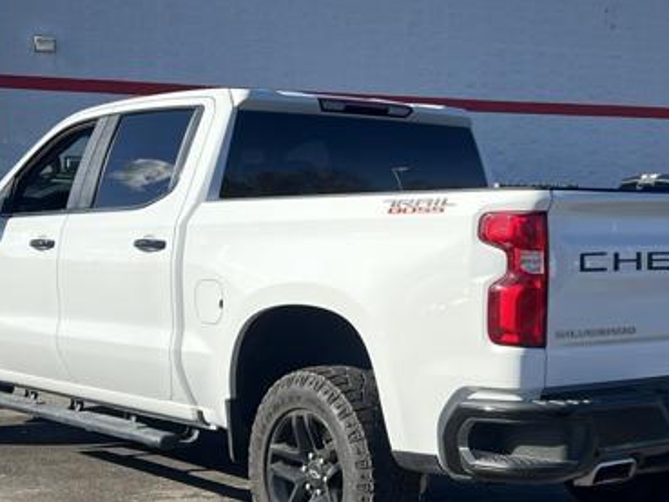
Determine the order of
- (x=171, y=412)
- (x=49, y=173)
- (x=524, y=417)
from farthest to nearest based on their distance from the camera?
(x=49, y=173), (x=171, y=412), (x=524, y=417)

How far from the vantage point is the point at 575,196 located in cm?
398

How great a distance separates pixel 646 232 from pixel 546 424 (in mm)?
871

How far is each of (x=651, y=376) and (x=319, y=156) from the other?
222 cm

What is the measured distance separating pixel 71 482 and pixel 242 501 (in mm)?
1071

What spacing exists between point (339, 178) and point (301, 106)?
414 mm

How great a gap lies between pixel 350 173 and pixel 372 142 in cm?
25

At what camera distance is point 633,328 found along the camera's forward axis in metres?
4.19

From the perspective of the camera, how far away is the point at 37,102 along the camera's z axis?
19.5 metres

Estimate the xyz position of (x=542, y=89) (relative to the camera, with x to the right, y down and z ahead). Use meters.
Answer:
(4.14, -3.21, 22.57)

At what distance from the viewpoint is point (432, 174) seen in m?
6.16

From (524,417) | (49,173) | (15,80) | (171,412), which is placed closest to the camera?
(524,417)

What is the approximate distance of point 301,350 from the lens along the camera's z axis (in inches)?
204

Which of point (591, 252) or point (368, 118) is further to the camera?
point (368, 118)

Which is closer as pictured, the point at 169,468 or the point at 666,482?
the point at 666,482

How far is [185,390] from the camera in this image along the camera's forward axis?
5283 millimetres

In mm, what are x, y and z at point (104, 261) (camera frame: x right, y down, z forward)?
(-1142, 55, 5720)

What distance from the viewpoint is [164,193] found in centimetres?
553

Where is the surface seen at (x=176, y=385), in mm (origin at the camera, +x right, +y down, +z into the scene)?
(-731, 623, 5309)

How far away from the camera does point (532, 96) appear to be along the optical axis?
887 inches

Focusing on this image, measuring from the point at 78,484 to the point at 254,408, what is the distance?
1707 mm

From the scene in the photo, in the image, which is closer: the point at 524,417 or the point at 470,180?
the point at 524,417

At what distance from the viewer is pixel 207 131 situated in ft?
18.0
